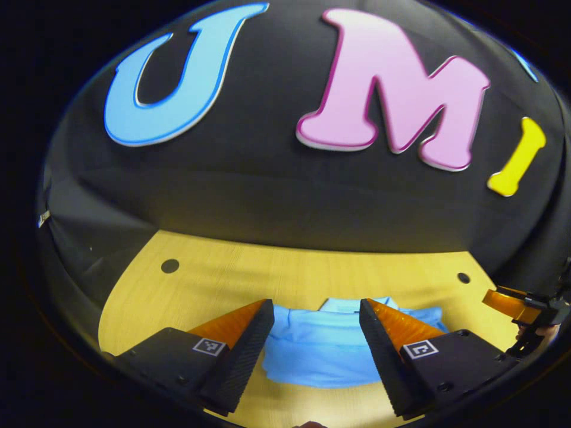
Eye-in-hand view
| yellow wood-grain table position in the image | <226, 279> |
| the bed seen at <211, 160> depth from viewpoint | not in this picture |
